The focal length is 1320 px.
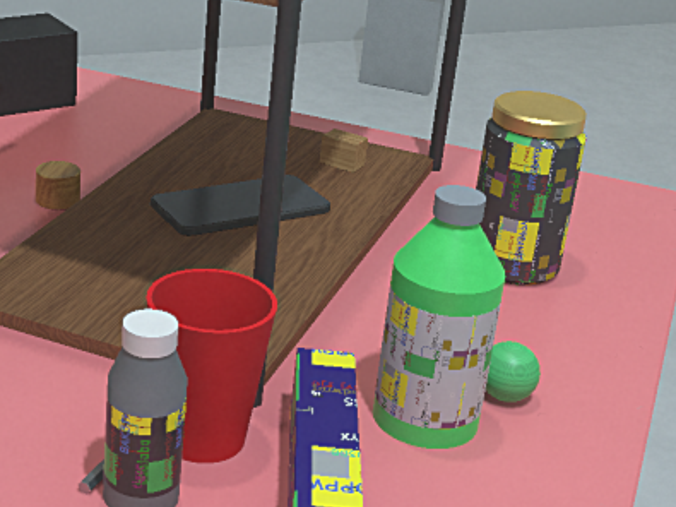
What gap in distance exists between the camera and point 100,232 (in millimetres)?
1032

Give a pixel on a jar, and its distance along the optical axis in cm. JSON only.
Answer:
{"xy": [531, 180], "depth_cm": 101.1}

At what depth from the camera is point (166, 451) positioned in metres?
0.73

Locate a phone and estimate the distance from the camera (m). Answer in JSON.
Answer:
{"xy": [233, 206], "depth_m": 1.083}

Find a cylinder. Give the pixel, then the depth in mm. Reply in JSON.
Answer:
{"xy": [57, 185], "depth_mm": 1075}

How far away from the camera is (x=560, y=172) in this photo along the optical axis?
1.01 meters

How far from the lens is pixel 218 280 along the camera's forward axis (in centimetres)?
81.2

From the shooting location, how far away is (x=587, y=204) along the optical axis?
3.985 feet

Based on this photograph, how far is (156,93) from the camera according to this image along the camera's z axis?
1.36m

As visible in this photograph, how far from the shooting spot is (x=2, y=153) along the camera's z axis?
1179 mm

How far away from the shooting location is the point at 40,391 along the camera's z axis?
0.84 metres
